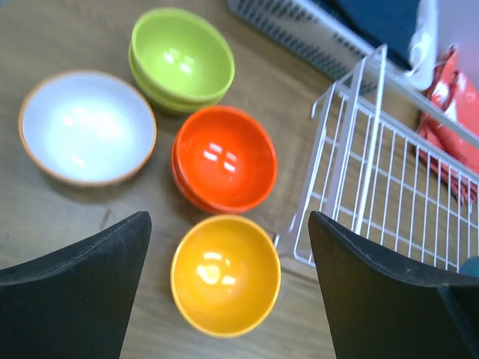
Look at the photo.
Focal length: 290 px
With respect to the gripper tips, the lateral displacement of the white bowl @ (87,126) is 6 inches left.
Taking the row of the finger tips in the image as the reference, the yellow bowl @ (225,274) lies below it.
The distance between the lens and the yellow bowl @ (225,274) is 12 inches.
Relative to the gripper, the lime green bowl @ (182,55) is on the left.
